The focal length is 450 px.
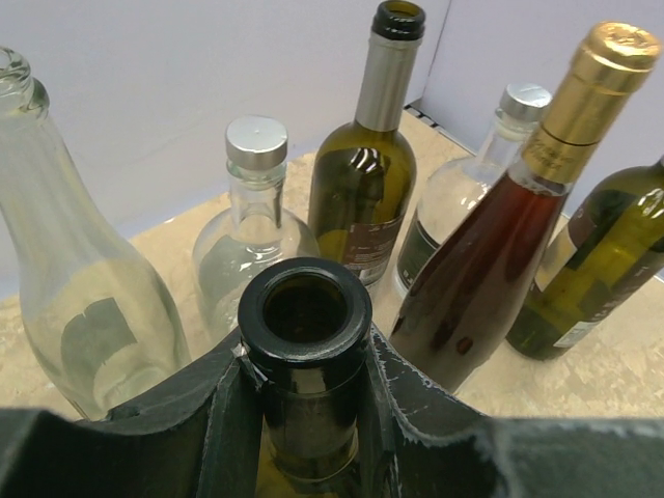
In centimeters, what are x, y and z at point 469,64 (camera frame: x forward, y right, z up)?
(66.4, 20.5, 27.5)

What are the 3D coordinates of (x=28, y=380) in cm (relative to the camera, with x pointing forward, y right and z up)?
(37.6, -25.6, -11.1)

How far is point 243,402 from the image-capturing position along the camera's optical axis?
0.344 feet

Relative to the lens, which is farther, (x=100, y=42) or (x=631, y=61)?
(x=100, y=42)

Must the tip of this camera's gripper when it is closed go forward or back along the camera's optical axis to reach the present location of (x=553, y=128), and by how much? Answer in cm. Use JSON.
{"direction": "forward", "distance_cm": 4.9}

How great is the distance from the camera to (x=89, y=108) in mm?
382

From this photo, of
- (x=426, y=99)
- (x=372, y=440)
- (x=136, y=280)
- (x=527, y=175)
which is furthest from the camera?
(x=426, y=99)

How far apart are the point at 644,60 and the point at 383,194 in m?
0.164

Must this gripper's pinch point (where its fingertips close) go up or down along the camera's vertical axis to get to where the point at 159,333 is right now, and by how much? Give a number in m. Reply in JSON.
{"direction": "down", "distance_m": 0.025}

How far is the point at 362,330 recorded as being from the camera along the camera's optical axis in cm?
9.7

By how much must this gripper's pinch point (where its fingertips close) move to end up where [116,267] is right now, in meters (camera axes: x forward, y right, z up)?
(0.079, -0.103, 0.016)

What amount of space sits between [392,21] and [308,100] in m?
0.346

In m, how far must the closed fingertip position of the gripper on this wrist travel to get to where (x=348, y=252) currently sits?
0.195

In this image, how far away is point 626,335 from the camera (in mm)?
482

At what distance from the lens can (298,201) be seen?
552 millimetres

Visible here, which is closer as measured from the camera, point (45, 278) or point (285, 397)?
point (285, 397)

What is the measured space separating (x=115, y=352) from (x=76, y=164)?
233mm

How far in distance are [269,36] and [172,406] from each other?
462 millimetres

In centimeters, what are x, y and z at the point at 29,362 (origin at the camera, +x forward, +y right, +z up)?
(38.5, -26.2, -9.8)

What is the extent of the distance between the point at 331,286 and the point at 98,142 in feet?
1.256

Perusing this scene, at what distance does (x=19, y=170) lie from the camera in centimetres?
16.9

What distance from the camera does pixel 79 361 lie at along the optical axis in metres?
0.241

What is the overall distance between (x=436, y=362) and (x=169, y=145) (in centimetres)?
33.9

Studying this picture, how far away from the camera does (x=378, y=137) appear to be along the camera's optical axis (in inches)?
11.34

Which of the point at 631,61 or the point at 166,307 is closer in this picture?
the point at 631,61

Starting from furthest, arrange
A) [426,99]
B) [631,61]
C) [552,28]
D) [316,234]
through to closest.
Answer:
[426,99], [552,28], [316,234], [631,61]

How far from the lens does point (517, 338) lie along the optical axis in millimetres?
444
